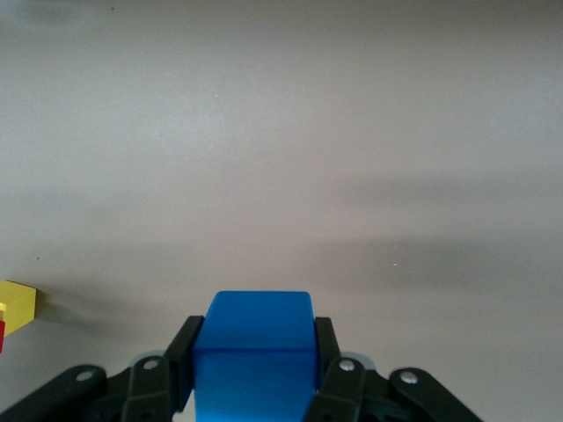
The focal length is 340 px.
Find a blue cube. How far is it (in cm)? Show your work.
Position in the image: (255, 355)
Opposite edges: (193, 356), (317, 356)
Size in pixels = 317 - 193 = 124 px
Actual size ~ 4.8 cm
Distance = focal length * actual size / size in pixels = 340 * 4.8 / 124 = 13.2 cm
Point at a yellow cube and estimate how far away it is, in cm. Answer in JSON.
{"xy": [16, 305], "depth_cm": 44.0}
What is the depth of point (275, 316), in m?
0.152
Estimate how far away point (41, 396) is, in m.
0.098
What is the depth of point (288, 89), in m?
0.384
